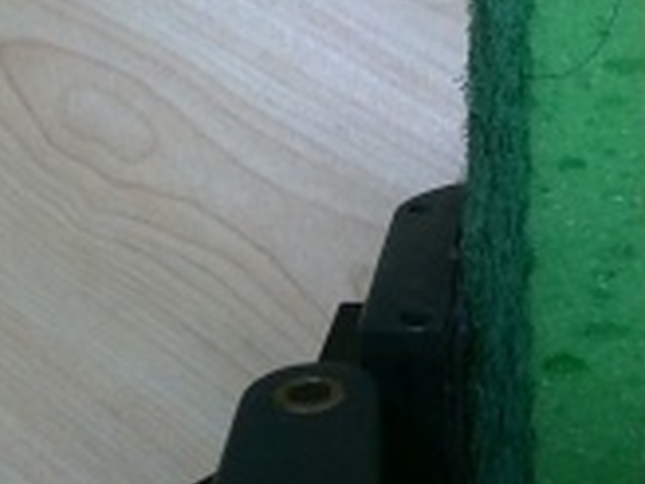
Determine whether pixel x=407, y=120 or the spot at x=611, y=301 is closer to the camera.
spot at x=611, y=301
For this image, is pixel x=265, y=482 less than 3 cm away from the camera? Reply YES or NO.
NO.
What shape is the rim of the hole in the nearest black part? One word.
Round
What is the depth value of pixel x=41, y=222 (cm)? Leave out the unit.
20.2
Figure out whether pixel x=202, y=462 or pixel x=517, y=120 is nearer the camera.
pixel x=517, y=120
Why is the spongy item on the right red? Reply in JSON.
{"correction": "The spongy item on the right is not red; it is green."}
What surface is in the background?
It is a pale surface with a wood-grain pattern.
